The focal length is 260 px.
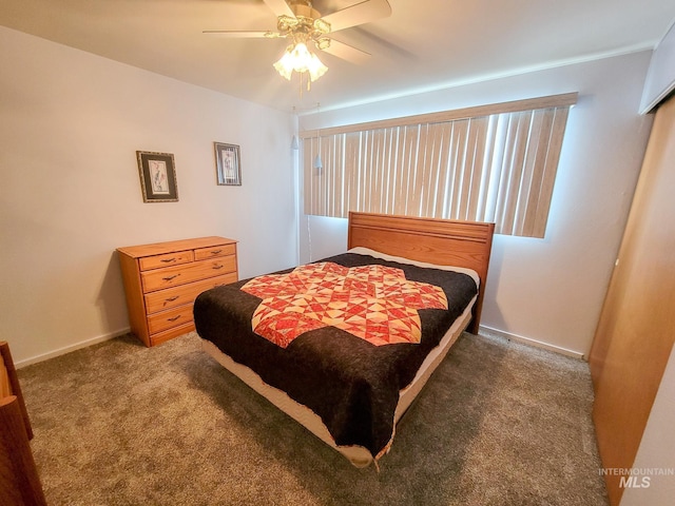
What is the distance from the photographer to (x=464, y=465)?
143cm

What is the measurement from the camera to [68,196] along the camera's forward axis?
2.20m

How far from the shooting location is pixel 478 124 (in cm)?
257

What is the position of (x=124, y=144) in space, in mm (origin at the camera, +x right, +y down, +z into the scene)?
(-1971, -1003, 2434)

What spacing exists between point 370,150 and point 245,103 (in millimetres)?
1677

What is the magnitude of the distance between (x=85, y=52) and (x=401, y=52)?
101 inches

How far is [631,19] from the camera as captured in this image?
159cm

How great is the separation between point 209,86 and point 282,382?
122 inches

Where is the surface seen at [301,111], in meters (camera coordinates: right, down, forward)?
(-0.53, -2.07, 3.83)

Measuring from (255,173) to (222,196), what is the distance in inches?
23.6

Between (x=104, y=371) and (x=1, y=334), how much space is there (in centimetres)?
82

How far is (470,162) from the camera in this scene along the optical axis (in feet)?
8.71

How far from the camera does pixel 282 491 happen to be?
130 cm

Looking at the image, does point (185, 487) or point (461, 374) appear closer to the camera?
point (185, 487)

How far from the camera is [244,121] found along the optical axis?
3324 millimetres

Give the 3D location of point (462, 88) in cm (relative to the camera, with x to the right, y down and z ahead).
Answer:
(127, -168, 267)

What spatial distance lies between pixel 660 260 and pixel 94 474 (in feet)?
10.2

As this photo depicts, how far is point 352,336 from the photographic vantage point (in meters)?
1.40

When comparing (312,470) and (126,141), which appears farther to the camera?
(126,141)

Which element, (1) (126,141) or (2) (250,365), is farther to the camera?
(1) (126,141)

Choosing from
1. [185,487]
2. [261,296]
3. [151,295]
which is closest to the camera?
[185,487]

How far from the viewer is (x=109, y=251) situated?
2.46 metres

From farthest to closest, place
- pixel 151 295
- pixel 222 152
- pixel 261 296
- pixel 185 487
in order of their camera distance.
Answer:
pixel 222 152
pixel 151 295
pixel 261 296
pixel 185 487
